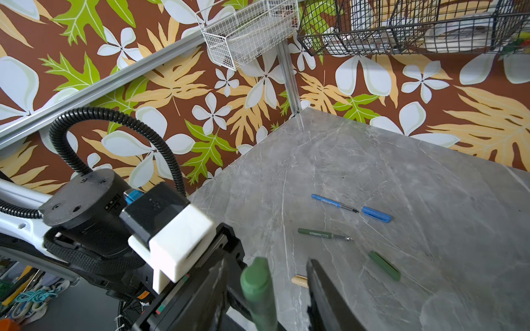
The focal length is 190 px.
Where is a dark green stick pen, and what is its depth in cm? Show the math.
Location: (313, 232)
Opposite edges: (298, 230), (351, 239)
Span in the image = sqrt((351 - 298)**2 + (239 - 230)**2) = 54 px
True span ~ 11.9 cm
Depth = focal length * true span / span in the image = 190 * 11.9 / 54 = 41.9 cm
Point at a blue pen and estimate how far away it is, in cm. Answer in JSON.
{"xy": [368, 211], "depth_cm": 43.0}
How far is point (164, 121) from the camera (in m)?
0.62
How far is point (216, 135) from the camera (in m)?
0.74
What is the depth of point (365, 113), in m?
0.63
